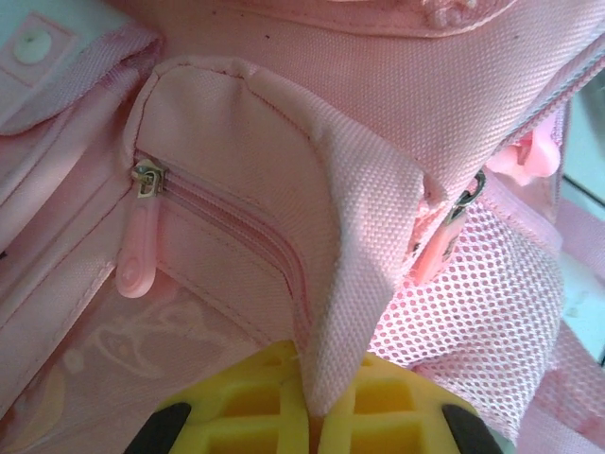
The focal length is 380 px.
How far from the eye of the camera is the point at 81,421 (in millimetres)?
135

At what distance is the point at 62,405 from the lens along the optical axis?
0.137 metres

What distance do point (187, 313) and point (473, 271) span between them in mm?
102

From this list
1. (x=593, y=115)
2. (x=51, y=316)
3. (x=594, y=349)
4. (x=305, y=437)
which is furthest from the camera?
(x=593, y=115)

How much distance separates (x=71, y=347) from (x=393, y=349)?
0.118 m

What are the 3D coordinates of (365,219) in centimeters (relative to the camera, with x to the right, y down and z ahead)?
(1.3, -0.2, 7.4)

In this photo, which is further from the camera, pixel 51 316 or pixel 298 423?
pixel 51 316

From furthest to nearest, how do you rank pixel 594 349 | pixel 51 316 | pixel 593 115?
pixel 593 115
pixel 594 349
pixel 51 316

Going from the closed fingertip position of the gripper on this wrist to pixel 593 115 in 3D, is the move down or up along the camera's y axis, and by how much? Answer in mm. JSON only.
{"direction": "up", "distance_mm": 110}

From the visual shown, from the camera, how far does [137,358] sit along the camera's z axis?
0.444ft

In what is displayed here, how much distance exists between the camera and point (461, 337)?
0.130 meters

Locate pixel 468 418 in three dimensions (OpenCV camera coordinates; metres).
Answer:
(0.028, 0.031, 0.061)

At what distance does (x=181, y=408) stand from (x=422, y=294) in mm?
90

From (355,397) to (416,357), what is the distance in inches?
2.49

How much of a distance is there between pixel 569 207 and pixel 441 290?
158mm

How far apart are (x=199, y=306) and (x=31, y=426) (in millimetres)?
78

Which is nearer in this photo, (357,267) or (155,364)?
(357,267)

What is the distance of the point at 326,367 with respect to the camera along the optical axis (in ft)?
0.223

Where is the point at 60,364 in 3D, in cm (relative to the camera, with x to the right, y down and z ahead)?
(-9.0, 5.1, 13.9)

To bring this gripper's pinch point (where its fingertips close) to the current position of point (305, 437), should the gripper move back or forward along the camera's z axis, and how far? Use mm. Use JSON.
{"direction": "back", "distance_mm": 38}

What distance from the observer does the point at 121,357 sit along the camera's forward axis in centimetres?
13.6

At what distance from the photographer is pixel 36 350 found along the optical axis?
131 millimetres

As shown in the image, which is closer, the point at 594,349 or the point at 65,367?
the point at 65,367

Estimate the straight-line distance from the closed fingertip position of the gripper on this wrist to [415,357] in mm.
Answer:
53

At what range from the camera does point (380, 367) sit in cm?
7.6

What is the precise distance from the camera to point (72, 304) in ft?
0.436

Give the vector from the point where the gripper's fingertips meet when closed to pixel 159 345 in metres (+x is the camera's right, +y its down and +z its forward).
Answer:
(-0.053, 0.008, 0.041)
